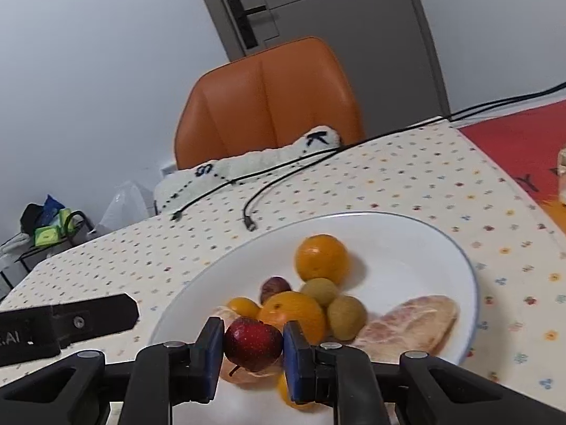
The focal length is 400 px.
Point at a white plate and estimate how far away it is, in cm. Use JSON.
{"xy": [404, 259], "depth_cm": 25.8}
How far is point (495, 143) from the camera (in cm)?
39.1
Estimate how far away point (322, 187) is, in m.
0.46
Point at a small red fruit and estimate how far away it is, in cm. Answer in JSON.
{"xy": [251, 343], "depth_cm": 12.5}
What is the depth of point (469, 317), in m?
0.17
